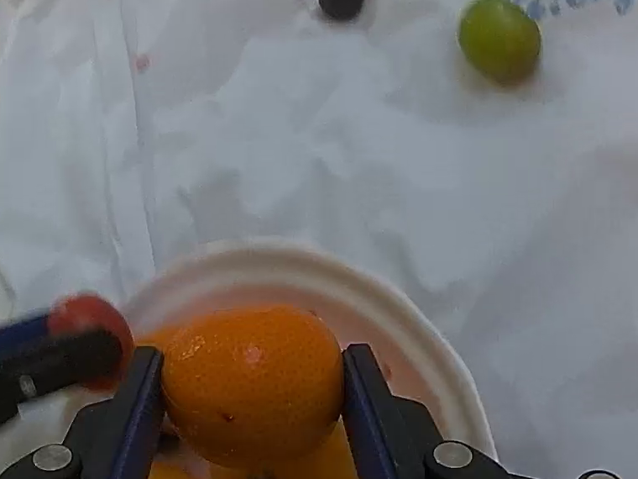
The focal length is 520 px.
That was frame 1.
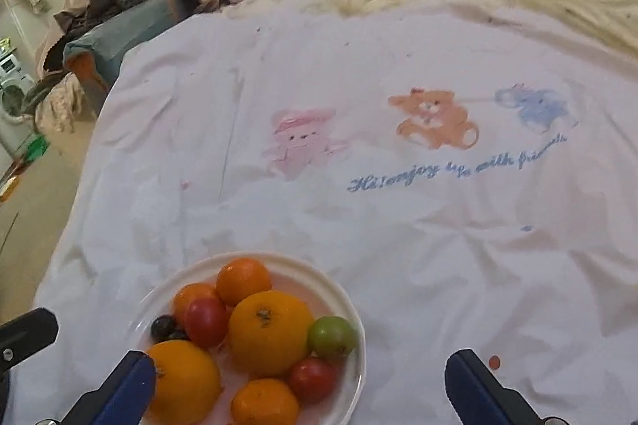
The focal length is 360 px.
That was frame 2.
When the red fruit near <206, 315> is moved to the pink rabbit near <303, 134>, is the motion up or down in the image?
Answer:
up
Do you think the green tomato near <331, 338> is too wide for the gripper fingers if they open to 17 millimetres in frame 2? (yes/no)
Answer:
yes
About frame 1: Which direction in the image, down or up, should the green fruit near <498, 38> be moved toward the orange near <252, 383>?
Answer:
down
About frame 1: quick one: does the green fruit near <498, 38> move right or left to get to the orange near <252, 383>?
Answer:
left
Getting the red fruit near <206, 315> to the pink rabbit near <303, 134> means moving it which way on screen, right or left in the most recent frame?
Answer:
right
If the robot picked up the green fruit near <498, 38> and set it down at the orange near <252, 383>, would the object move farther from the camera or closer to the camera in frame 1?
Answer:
closer
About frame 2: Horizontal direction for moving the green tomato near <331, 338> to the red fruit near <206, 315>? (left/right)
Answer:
left
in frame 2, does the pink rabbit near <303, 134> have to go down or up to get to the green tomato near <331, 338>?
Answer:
down
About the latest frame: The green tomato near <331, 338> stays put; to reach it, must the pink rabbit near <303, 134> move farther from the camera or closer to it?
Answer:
closer
